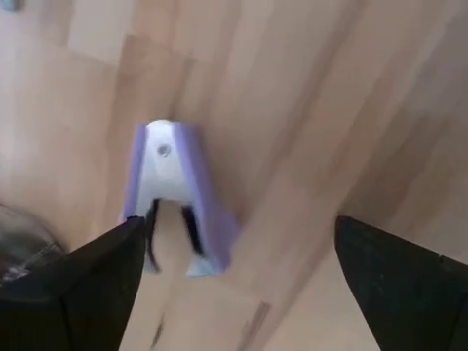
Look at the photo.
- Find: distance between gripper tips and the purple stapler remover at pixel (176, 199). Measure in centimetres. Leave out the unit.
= 2.6
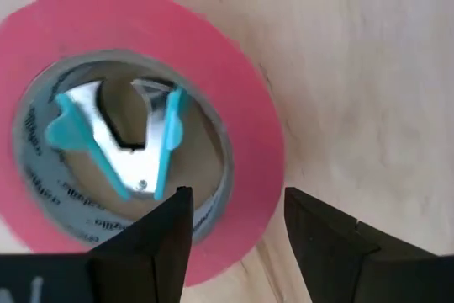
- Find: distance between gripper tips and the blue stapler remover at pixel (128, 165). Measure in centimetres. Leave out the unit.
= 4.8
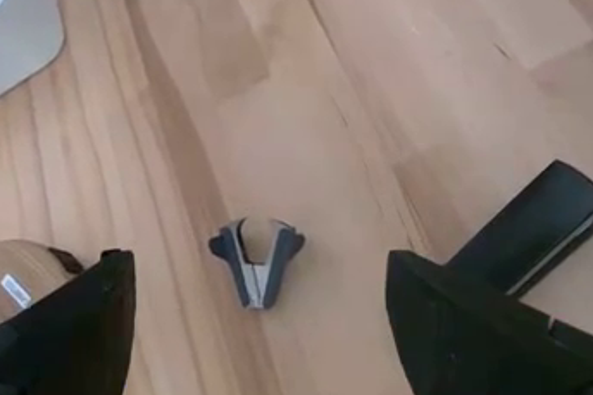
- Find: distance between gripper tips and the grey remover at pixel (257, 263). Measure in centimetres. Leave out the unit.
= 25.5
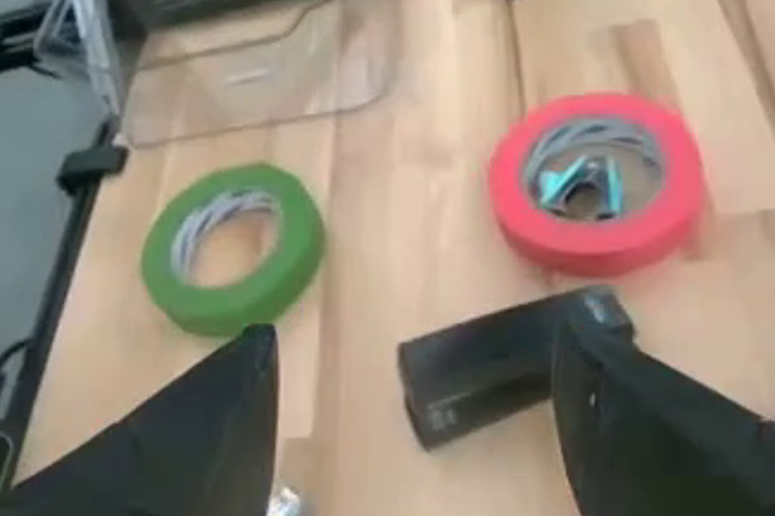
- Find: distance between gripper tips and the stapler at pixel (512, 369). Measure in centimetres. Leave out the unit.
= 27.1
